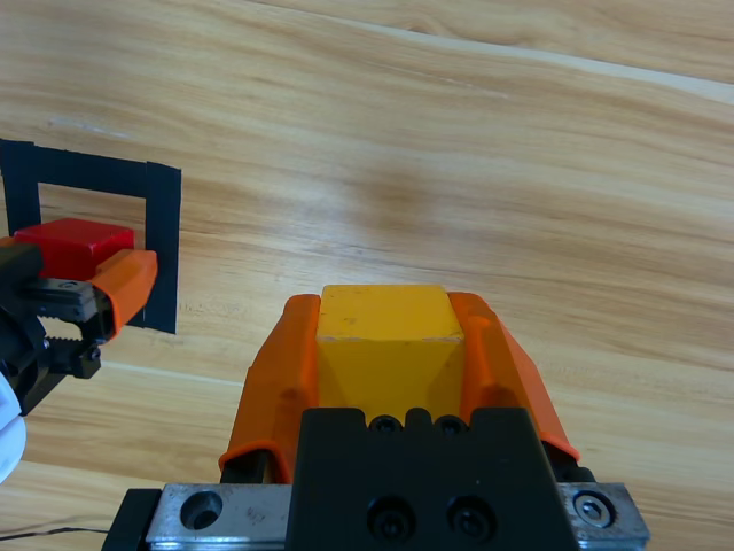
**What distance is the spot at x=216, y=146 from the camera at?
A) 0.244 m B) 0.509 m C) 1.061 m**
A) 0.244 m

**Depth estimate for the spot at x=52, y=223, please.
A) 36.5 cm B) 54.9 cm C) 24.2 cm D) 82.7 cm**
C) 24.2 cm

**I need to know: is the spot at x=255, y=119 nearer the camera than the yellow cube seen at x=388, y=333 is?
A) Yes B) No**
B) No

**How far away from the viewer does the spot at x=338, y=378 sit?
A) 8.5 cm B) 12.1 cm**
B) 12.1 cm

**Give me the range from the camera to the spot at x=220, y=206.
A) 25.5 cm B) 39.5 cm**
A) 25.5 cm

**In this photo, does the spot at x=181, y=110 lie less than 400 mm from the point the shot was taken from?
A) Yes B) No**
A) Yes

